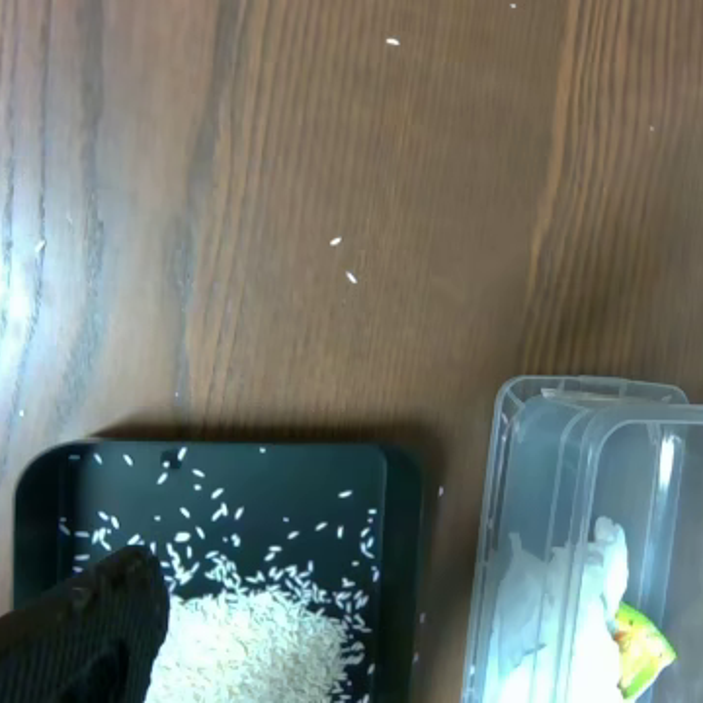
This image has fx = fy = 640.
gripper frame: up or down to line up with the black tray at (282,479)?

down

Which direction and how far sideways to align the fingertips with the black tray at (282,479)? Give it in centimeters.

8.4 centimeters to the left

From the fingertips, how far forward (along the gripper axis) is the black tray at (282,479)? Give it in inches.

around 8.3 inches

